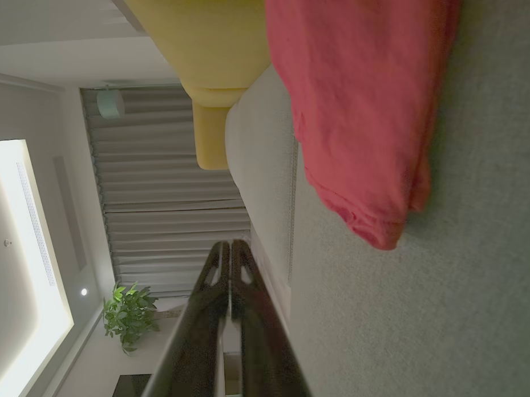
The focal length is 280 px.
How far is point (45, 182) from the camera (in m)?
3.092
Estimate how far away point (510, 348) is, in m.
0.109
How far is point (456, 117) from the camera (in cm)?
12.7
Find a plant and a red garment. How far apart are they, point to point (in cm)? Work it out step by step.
Plant: pixel (129, 309), depth ≈ 343.0 cm
Red garment: pixel (360, 49), depth ≈ 15.0 cm
Offset in the image plane ≈ 168.6 cm
Depth offset = 343.0 - 15.0 = 328.0 cm
Distance = √(offset in the image plane² + depth offset²) = √(168.6² + 328.0²) = 368.8 cm
